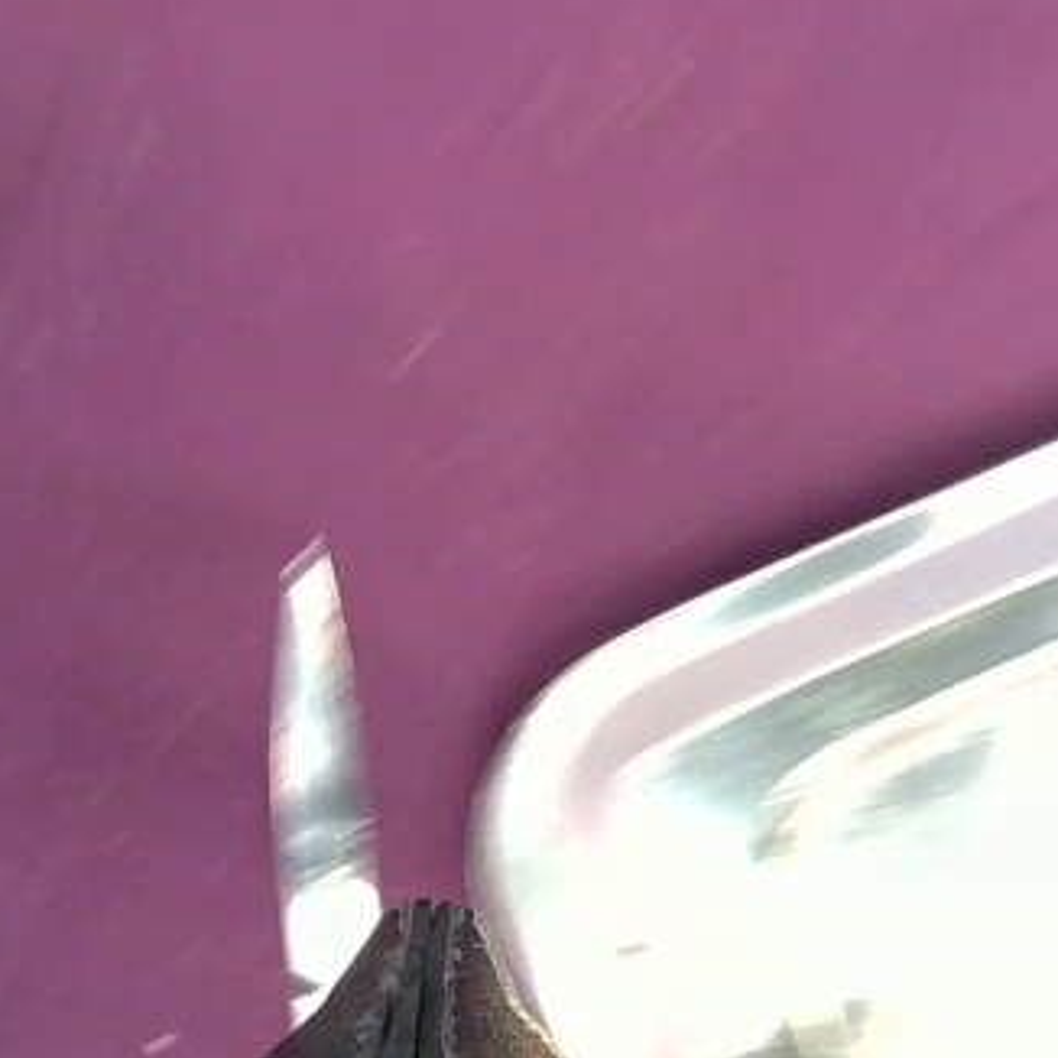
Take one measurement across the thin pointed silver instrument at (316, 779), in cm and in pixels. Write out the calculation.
True size ~ 1.3 cm
Endpoints: (271, 784), (365, 774)
Size in pixels = sqrt((365 - 271)**2 + (784 - 774)**2) = 95 px
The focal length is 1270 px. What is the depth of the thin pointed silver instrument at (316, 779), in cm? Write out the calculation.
Depth = focal length * true size / size in pixels = 1270 * 1.3 / 95 = 17.4 cm
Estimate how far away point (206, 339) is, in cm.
16.6
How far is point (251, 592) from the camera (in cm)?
17.5
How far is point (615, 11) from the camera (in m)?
0.163
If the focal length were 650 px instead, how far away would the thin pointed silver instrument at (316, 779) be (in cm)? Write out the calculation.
Depth = focal length * true size / size in pixels = 650 * 1.3 / 95 = 8.9 cm
